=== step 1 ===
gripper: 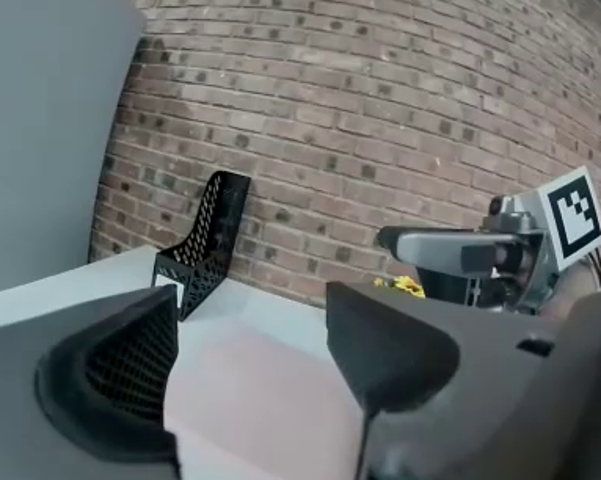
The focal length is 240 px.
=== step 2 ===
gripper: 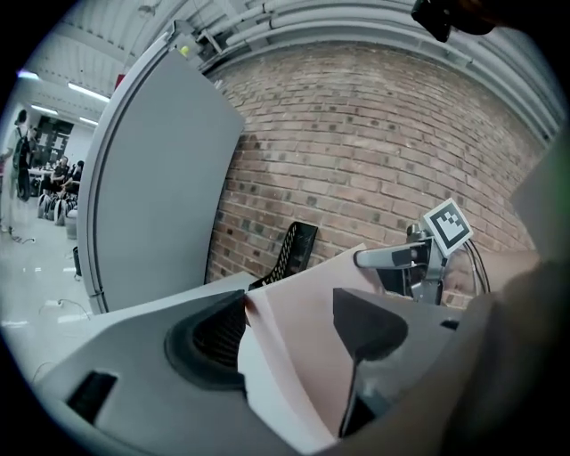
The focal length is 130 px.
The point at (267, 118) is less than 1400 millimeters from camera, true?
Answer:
yes
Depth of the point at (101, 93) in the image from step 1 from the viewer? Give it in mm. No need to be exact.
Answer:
428 millimeters
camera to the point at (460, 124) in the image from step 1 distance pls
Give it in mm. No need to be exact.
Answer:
591 millimeters
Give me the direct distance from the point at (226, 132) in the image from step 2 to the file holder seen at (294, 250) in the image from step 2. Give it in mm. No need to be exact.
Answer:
615 millimeters
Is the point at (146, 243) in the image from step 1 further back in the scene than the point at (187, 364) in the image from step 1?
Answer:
yes
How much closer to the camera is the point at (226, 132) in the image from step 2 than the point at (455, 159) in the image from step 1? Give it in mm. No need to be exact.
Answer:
103 millimeters
